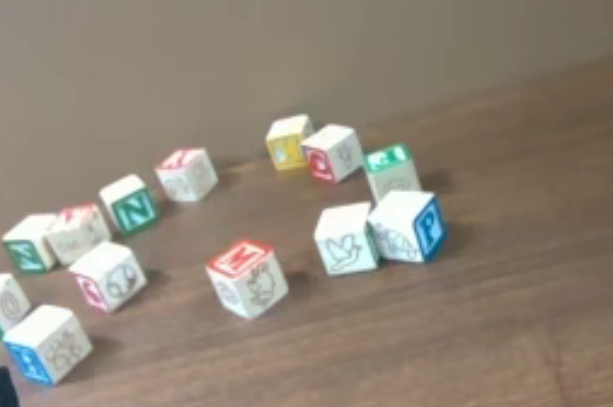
- With pixel x growing to the right, is the x of the white-and-green cube at column 391, row 165 minus the x of the airplane cube at column 47, row 340 negative or positive?
- positive
- If the image were flipped top to bottom before planning, on which side, left or right, would the airplane cube at column 47, row 340 appear?
- left
